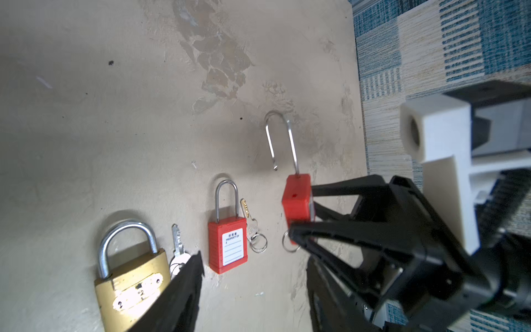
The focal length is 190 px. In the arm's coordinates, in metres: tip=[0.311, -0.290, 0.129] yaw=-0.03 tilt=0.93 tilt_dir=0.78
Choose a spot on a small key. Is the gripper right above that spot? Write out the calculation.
Small key: pixel (181, 255)
Spot straight below the gripper: (171, 232)
Offset right in the image: about 0.011 m
Offset up in the image: about -0.021 m
Image right, in the arm's axes = (cos(yaw), sin(yaw)) = (cos(-0.03), sin(-0.03)) = (1.000, -0.030)
Image up, in the arm's axes = (-sin(yaw), cos(yaw)) = (0.030, 1.000)
Move = offset right * image right + offset up * image up = 0.011 * (1.000, -0.030) + (-0.021) * (0.030, 1.000) = (0.010, -0.021) m
Target = tip + move = (0.311, -0.290) + (0.010, -0.021) = (0.321, -0.311) m
Distance to move = sqrt(0.010^2 + (-0.021)^2) = 0.023 m
Lined up (within 0.02 m)? 0.023 >= 0.02, so no
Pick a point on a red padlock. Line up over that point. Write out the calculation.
Red padlock: pixel (227, 231)
Spot straight below the gripper: (171, 232)
Offset right in the image: about 0.050 m
Offset up in the image: about -0.002 m
Image right, in the arm's axes = (cos(yaw), sin(yaw)) = (cos(-0.03), sin(-0.03)) = (1.000, -0.030)
Image up, in the arm's axes = (-sin(yaw), cos(yaw)) = (0.030, 1.000)
Move = offset right * image right + offset up * image up = 0.050 * (1.000, -0.030) + (-0.002) * (0.030, 1.000) = (0.050, -0.004) m
Target = tip + move = (0.311, -0.290) + (0.050, -0.004) = (0.361, -0.294) m
Distance to move = sqrt(0.050^2 + (-0.004)^2) = 0.050 m
Lined up before moving (within 0.02 m)? 0.050 >= 0.02, so no
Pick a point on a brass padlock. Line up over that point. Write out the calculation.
Brass padlock: pixel (130, 287)
Spot straight below the gripper: (171, 232)
Offset right in the image: about -0.033 m
Offset up in the image: about -0.031 m
Image right, in the arm's axes = (cos(yaw), sin(yaw)) = (cos(-0.03), sin(-0.03)) = (1.000, -0.030)
Image up, in the arm's axes = (-sin(yaw), cos(yaw)) = (0.030, 1.000)
Move = offset right * image right + offset up * image up = -0.033 * (1.000, -0.030) + (-0.031) * (0.030, 1.000) = (-0.034, -0.030) m
Target = tip + move = (0.311, -0.290) + (-0.034, -0.030) = (0.277, -0.320) m
Distance to move = sqrt((-0.034)^2 + (-0.030)^2) = 0.045 m
Lined up before moving (within 0.02 m)? 0.045 >= 0.02, so no
